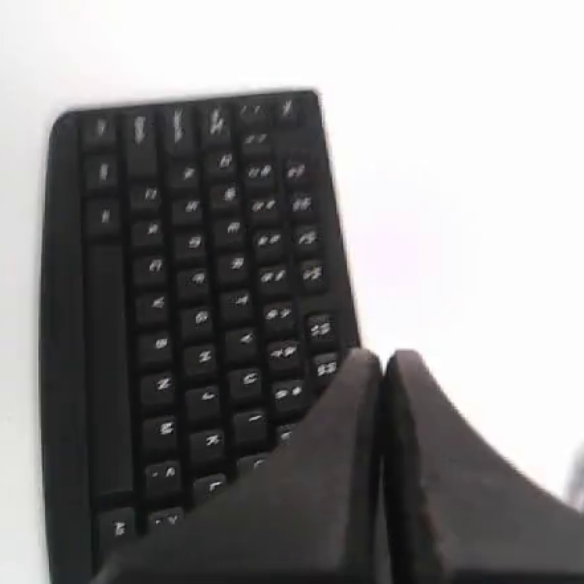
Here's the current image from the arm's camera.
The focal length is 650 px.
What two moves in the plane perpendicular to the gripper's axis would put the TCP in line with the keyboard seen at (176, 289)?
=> Left: 94 millimeters, then down: 54 millimeters.
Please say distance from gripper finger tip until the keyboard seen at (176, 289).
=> 216 millimeters.
